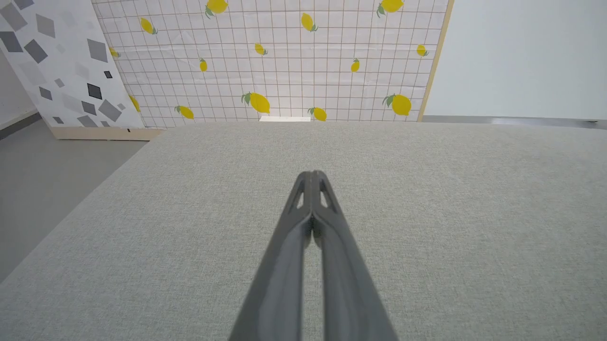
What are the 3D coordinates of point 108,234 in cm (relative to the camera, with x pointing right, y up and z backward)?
(-23.3, -8.8, -27.4)

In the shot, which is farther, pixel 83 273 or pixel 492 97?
pixel 492 97

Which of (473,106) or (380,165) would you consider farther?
(473,106)

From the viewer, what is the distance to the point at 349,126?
473 mm

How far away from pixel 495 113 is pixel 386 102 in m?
0.624

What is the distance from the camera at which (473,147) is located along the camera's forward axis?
39.1 cm

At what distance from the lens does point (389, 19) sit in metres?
0.792

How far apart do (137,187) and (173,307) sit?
0.691 feet

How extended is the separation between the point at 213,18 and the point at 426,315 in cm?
99.7

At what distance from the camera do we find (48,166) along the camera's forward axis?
1.054m

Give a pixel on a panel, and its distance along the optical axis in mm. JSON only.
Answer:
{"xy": [61, 61], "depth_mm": 946}

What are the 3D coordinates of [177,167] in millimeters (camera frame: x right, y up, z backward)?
(-204, -9, -380)

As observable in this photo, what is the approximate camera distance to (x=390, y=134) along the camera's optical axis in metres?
0.439

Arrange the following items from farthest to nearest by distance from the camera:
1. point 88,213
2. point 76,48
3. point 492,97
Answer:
point 492,97
point 76,48
point 88,213

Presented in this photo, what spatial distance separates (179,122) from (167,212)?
3.031ft

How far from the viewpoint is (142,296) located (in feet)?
0.705

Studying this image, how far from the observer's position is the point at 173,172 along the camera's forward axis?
1.213 feet

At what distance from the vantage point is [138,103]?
1046mm
